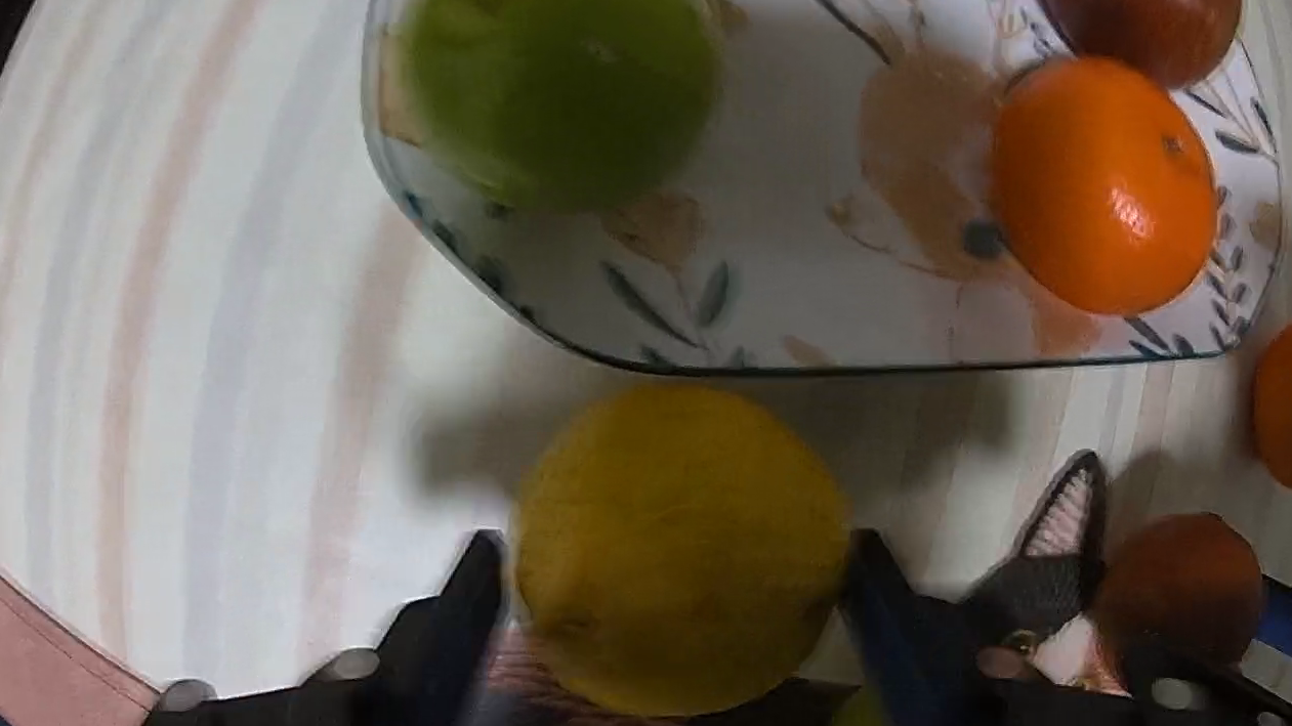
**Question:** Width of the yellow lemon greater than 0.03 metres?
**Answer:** Yep

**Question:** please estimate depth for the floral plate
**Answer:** 0.132 metres

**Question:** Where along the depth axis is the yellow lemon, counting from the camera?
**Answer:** 0.088 metres

